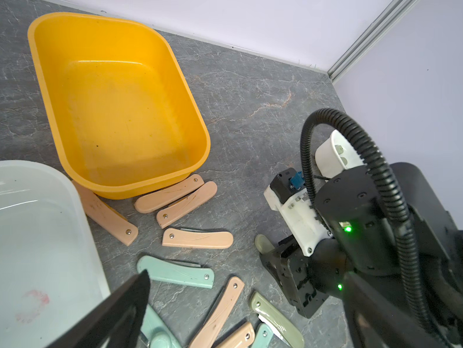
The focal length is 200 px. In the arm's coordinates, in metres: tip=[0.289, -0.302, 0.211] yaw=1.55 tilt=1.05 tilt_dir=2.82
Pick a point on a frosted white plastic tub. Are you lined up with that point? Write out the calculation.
Frosted white plastic tub: pixel (15, 228)
Where the gripper would land if lowered vertically: (170, 289)
Error right in the picture ≈ -0.166 m
Error up in the picture ≈ 0.054 m
Picture right, in the arm's axes = (cos(yaw), sin(yaw)) = (cos(1.55), sin(1.55)) = (0.021, 1.000)
Picture up, in the arm's axes = (-sin(yaw), cos(yaw)) = (-1.000, 0.021)
Move = error right × picture right + error up × picture up = -0.166 × (0.021, 1.000) + 0.054 × (-1.000, 0.021) = (-0.057, -0.165) m
Target = tip + move = (0.289, -0.302) + (-0.057, -0.165) = (0.232, -0.467) m
Distance to move = √((-0.057)² + (-0.165)²) = 0.175 m
Lined up (within 0.02 m)? 0.175 ≥ 0.02, so no
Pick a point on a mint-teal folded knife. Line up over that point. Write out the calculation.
Mint-teal folded knife: pixel (174, 272)
Where the gripper would land if lowered vertically: (170, 289)
Error right in the picture ≈ 0.001 m
Error up in the picture ≈ 0.018 m
Picture right, in the arm's axes = (cos(yaw), sin(yaw)) = (cos(1.55), sin(1.55)) = (0.021, 1.000)
Picture up, in the arm's axes = (-sin(yaw), cos(yaw)) = (-1.000, 0.021)
Move = error right × picture right + error up × picture up = 0.001 × (0.021, 1.000) + 0.018 × (-1.000, 0.021) = (-0.018, 0.001) m
Target = tip + move = (0.289, -0.302) + (-0.018, 0.001) = (0.271, -0.301) m
Distance to move = √((-0.018)² + 0.001²) = 0.018 m
Lined up before the move (within 0.02 m)? 0.018 < 0.02, so yes
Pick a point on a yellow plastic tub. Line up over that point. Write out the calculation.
Yellow plastic tub: pixel (126, 115)
Where the gripper would land if lowered vertically: (170, 289)
Error right in the picture ≈ -0.103 m
Error up in the picture ≈ 0.221 m
Picture right, in the arm's axes = (cos(yaw), sin(yaw)) = (cos(1.55), sin(1.55)) = (0.021, 1.000)
Picture up, in the arm's axes = (-sin(yaw), cos(yaw)) = (-1.000, 0.021)
Move = error right × picture right + error up × picture up = -0.103 × (0.021, 1.000) + 0.221 × (-1.000, 0.021) = (-0.223, -0.098) m
Target = tip + move = (0.289, -0.302) + (-0.223, -0.098) = (0.066, -0.400) m
Distance to move = √((-0.223)² + (-0.098)²) = 0.244 m
Lined up before the move (within 0.02 m)? 0.244 ≥ 0.02, so no
